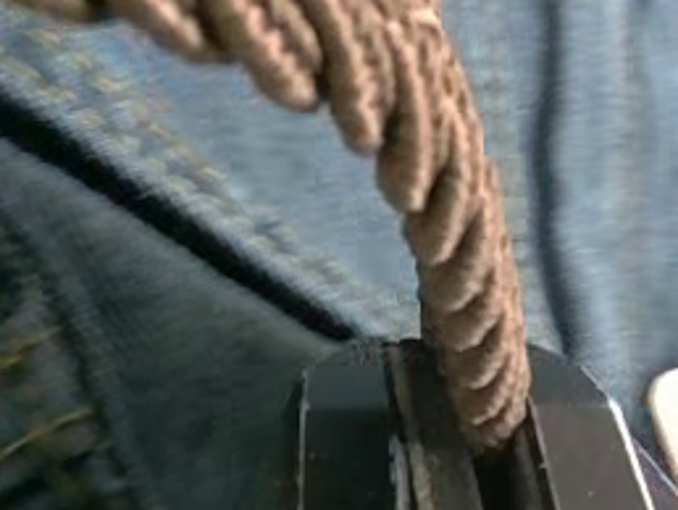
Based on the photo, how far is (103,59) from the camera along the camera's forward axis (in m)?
0.122

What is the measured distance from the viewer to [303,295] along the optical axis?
0.133 metres

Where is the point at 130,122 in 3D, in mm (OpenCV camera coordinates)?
(-24, -15, 122)

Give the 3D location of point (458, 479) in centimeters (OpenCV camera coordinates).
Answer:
(0.8, 1.5, 6.8)

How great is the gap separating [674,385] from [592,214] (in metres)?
0.040

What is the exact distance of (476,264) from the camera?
2.56 inches

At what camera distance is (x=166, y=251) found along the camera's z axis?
12.0cm

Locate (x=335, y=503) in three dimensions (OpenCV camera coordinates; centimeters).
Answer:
(0.0, 1.5, 6.4)

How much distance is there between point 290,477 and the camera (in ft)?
0.223

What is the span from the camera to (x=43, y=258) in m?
0.103

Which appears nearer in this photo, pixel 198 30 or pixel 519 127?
pixel 198 30

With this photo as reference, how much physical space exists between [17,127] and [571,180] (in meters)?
0.116

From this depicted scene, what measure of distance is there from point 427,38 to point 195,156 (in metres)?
0.069

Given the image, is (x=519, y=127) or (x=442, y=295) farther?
(x=519, y=127)

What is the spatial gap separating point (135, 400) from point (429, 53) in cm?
5.7

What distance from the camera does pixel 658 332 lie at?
0.213 meters

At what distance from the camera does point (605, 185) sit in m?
0.207

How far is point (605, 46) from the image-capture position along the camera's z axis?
0.213 m
